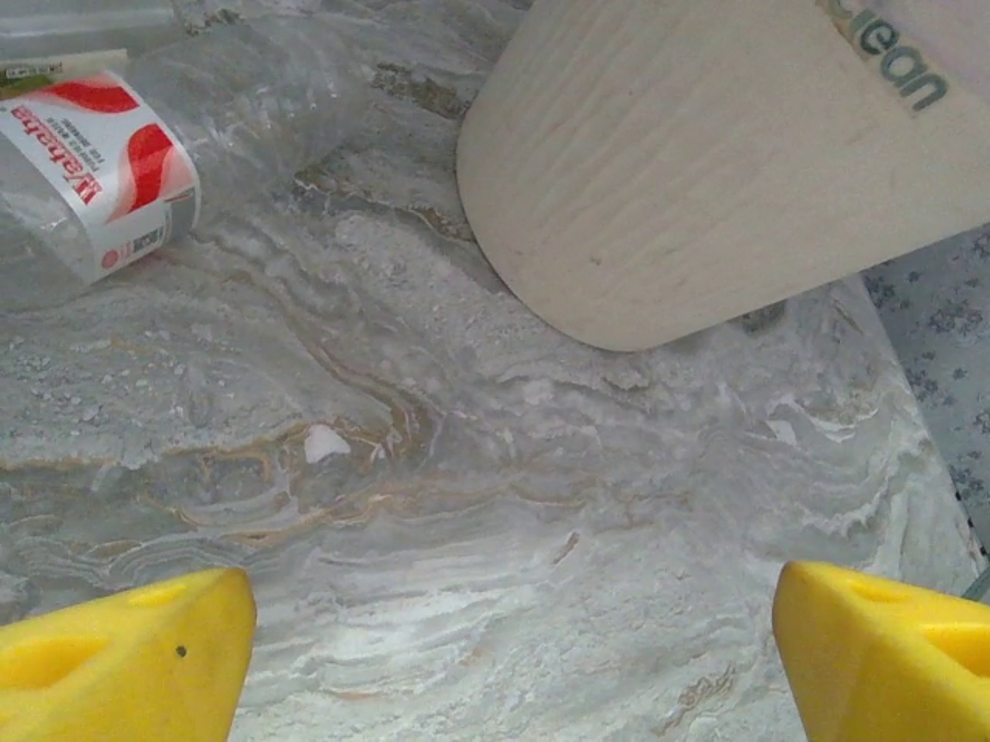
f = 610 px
> Which horizontal direction must the white printed label at [87, 132] itself travel to be centred in the picture?
[a] right
[b] left
[a] right
> left or right: gripper position relative to the bottle at [118, 163] in the image?
[a] left
[b] right
[b] right
> robot gripper, avoid the white printed label at [87, 132]: which vertical image direction?
[a] down
[b] up
[a] down
